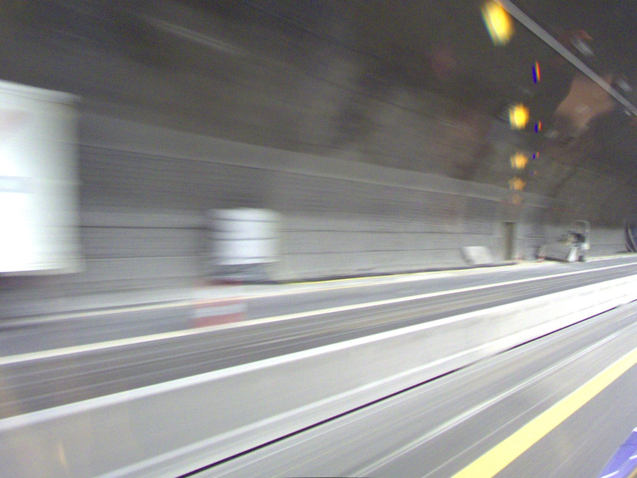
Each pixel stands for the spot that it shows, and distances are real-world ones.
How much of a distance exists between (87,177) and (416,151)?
34.4ft

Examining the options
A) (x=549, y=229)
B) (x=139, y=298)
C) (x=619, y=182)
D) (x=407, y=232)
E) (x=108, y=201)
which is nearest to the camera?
(x=139, y=298)

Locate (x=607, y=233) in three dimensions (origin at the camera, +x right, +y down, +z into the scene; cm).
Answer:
(2358, -46, 3160)

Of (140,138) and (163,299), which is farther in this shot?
(140,138)

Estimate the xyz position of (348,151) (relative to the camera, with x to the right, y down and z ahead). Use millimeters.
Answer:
(973, -2684, 12561)

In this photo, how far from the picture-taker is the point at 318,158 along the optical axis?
1199 centimetres

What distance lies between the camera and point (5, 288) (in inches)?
225

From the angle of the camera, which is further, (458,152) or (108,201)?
(458,152)

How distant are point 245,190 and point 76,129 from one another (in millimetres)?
4143

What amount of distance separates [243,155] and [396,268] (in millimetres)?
7058

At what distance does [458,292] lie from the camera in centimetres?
998

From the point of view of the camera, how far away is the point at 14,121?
16.2 feet

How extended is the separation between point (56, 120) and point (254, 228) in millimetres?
4614

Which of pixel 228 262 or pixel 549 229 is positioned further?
pixel 549 229

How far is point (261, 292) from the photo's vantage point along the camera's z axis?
950 cm

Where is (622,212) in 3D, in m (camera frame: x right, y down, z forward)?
(25.95, -2.21, 33.07)

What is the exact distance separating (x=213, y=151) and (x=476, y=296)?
7344 millimetres

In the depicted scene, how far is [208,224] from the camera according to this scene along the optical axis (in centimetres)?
1035

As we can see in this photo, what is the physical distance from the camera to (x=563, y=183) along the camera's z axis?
23090 millimetres

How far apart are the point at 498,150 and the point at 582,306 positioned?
38.7 feet

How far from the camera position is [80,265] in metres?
8.48

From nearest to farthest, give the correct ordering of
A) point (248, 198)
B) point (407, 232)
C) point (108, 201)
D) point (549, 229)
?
point (108, 201) < point (248, 198) < point (407, 232) < point (549, 229)

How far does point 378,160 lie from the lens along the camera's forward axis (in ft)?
44.3
